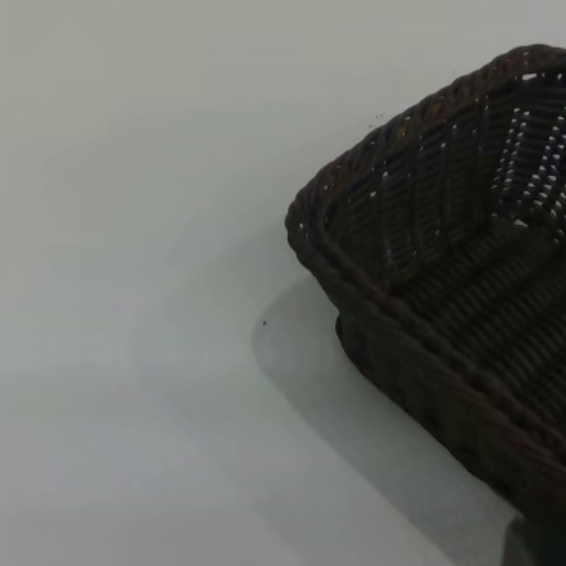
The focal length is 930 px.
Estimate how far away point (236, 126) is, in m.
0.582
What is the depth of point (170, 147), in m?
0.570
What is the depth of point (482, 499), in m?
0.447
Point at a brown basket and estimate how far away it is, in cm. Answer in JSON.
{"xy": [496, 243], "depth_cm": 53.0}
